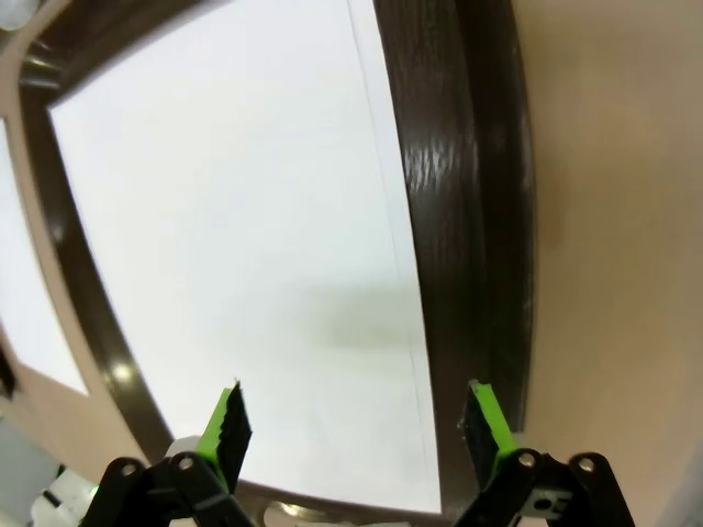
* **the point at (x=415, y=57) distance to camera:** 13.4cm.
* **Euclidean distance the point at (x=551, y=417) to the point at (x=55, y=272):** 39.0cm.
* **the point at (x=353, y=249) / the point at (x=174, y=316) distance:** 13.5cm.
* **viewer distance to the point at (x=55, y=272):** 28.3cm.
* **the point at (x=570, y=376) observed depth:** 16.6cm.
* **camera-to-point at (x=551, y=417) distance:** 17.7cm.
